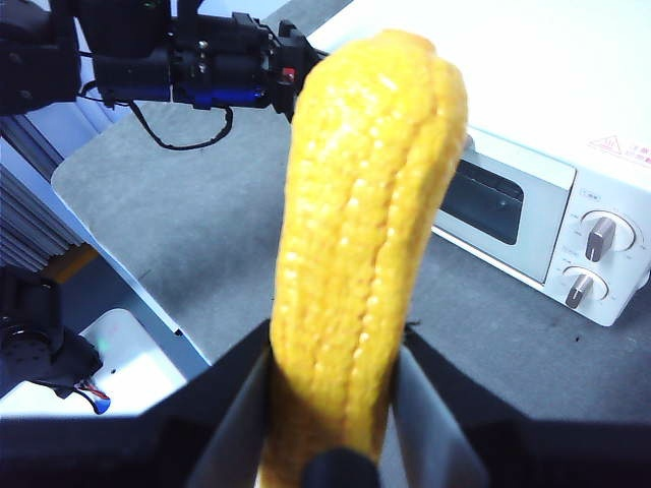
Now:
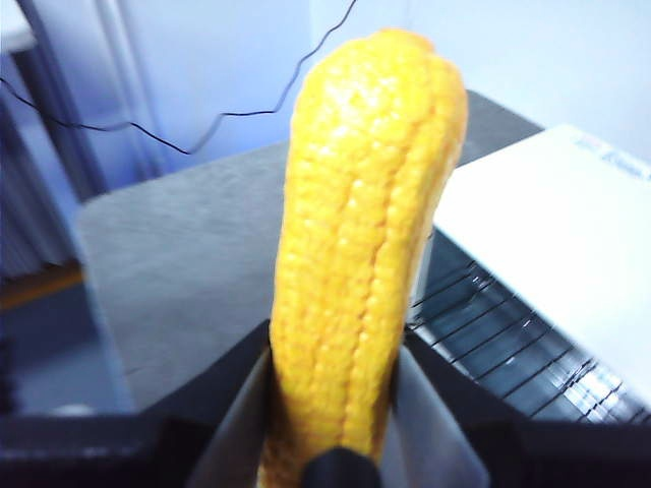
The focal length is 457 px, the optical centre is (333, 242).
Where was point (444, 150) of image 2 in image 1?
moved
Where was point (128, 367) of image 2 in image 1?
[140, 273]
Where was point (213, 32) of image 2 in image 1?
out of view
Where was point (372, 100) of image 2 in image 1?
moved
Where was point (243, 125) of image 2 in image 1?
hidden
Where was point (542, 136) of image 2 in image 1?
out of view
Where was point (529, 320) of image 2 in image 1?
hidden
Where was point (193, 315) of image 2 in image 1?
[177, 222]
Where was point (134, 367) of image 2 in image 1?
[144, 272]
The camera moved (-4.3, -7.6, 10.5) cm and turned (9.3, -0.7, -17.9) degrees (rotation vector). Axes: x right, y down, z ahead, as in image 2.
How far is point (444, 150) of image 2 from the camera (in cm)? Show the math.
Match in image 1: it moved, so can't triangulate
Depth ≈ 8.9 cm
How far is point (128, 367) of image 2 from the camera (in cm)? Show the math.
Match in image 1: (140, 273)
Lens distortion: small
With the camera's turn undone = (140, 273) rotated by (-9.3, 0.7, 17.9) degrees = (132, 286)
Shift in y = 286 - 367 = -81 px
Pixels from centre = 286 - 242 = 44 px
Depth = (focal length × move down - pixels from centre × move ahead) / shift = (457 × (-7.6) - 44 × 10.5) / (-81) = (-3473.2 - 462) / (-81) = -3935.2 / (-81) = 48.6 cm
